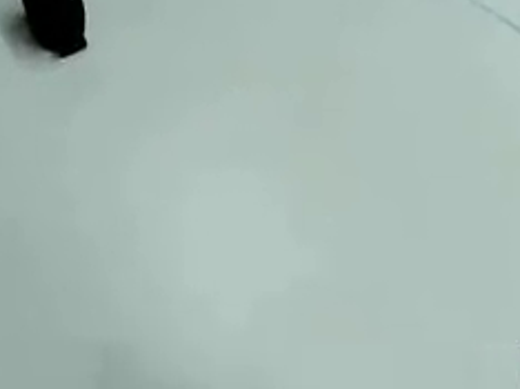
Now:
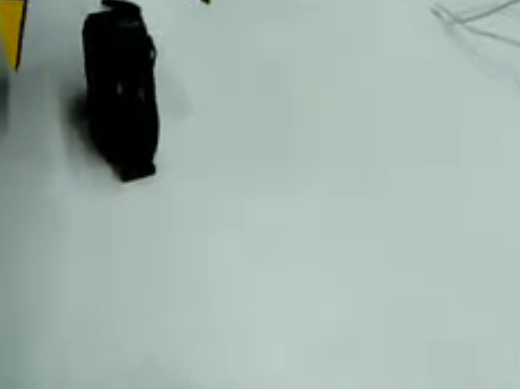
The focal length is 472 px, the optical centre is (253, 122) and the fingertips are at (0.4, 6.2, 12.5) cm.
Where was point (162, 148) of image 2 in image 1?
[89, 31]
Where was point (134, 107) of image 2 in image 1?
[63, 0]
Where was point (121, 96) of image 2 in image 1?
out of view
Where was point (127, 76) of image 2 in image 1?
out of view
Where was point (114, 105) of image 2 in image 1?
[47, 1]
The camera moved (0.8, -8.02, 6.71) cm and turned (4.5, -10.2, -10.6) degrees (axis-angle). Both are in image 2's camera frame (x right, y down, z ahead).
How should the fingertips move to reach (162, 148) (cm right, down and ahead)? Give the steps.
Match in image 1: (89, 31)
Lens distortion: too large to triangulate
Depth ≈ 31.5 cm
Right of the camera = (x − centre x) × depth / focal length = (162 − 253) × 31.5 / 472 = -6.1 cm
Down from the camera = (y − centre y) × depth / focal length = (148 − 122) × 31.5 / 472 = 1.7 cm
From the fingertips = (right, down, depth) − fingertips = (-6.1, 1.7, 31.5) − (0.4, 6.2, 12.5) = (-6.5, -4.5, 19.0) cm
Is that point where the fingertips would close? no
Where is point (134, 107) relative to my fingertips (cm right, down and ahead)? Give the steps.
Match in image 1: (63, 0)
Lens distortion: too large to triangulate
Depth ≈ 29.7 cm
Right of the camera ≈ -7.7 cm
Down from the camera ≈ -1.0 cm
From the fingertips = (right, down, depth) − fingertips = (-7.7, -1.0, 29.7) − (0.4, 6.2, 12.5) = (-8.1, -7.2, 17.2) cm
Is that point where the fingertips would close? no
